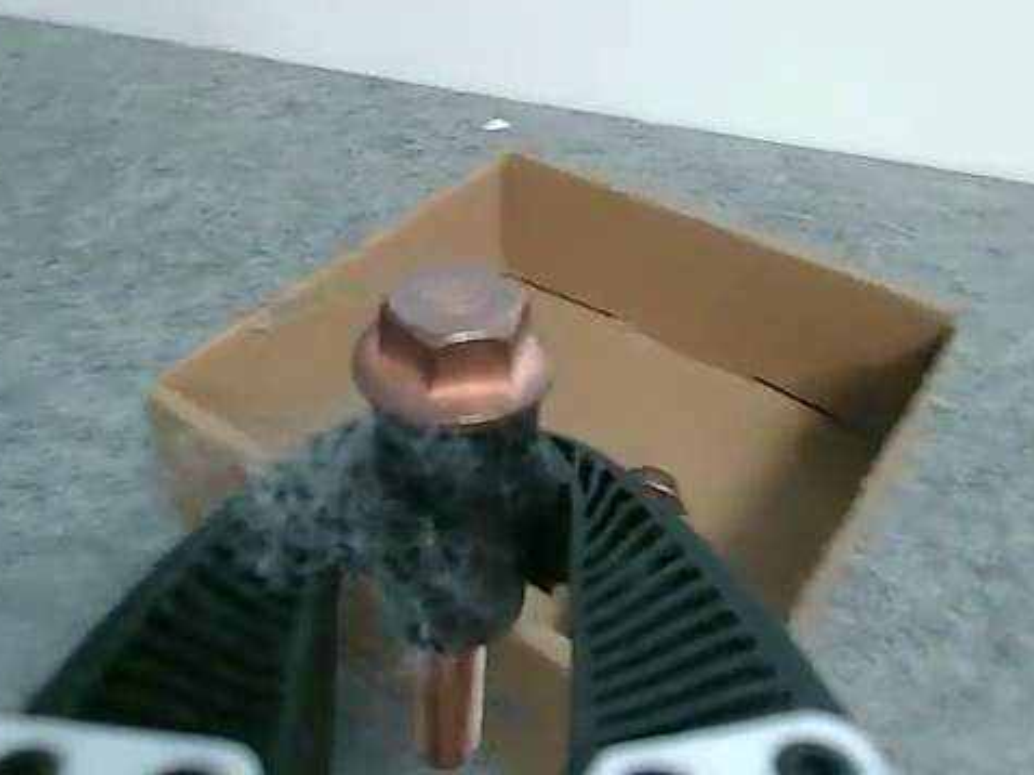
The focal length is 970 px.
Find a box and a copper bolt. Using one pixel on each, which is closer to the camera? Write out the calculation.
Box: pixel (730, 362), depth ≈ 31.7 cm
Copper bolt: pixel (451, 353), depth ≈ 9.0 cm
Comparison: 9.0 < 31.7
Answer: copper bolt
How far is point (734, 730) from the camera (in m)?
0.076
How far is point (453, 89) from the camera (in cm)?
49.8
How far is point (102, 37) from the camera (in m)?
0.553
